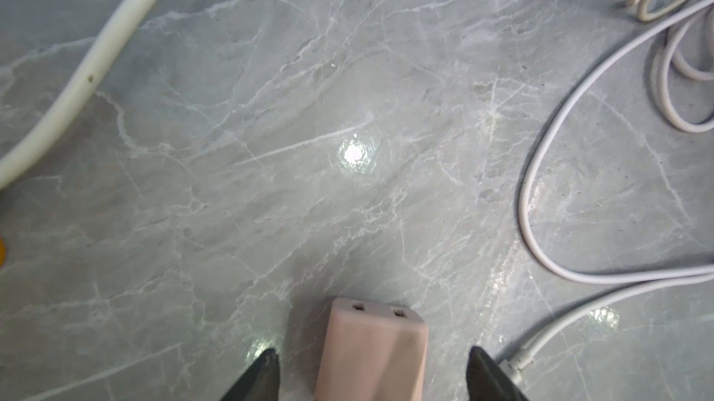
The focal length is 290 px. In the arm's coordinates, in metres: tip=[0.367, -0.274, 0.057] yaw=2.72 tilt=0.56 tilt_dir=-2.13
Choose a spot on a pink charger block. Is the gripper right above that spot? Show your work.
Pink charger block: pixel (370, 375)
Going straight down, the gripper lands at: (372, 345)
Error right in the picture ≈ -0.001 m
Error up in the picture ≈ -0.010 m
Picture right, in the arm's axes = (cos(yaw), sin(yaw)) = (cos(2.72), sin(2.72)) = (-0.912, 0.409)
Picture up, in the arm's axes = (-sin(yaw), cos(yaw)) = (-0.409, -0.912)
Move = error right × picture right + error up × picture up = -0.001 × (-0.912, 0.409) + (-0.010) × (-0.409, -0.912) = (0.005, 0.009) m
Goal = tip + move = (0.367, -0.274) + (0.005, 0.009) = (0.372, -0.265) m
Distance to move = √(0.005² + 0.009²) = 0.010 m
Lined up (within 0.02 m)? 0.010 < 0.02, so yes
